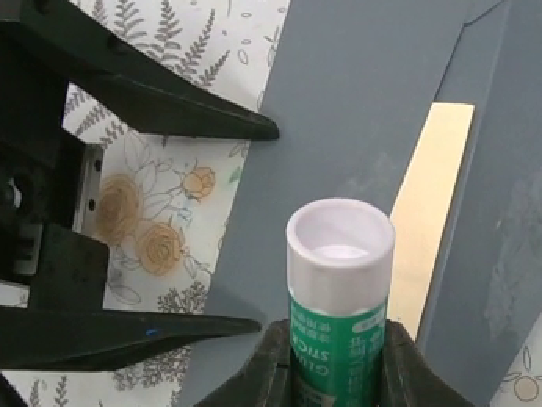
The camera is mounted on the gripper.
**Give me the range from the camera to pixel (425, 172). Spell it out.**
ten inches

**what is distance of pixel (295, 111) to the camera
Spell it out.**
twelve inches

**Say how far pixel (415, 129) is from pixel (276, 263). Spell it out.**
three inches

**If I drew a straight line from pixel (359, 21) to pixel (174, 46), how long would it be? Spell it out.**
four inches

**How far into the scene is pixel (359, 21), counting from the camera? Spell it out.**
twelve inches

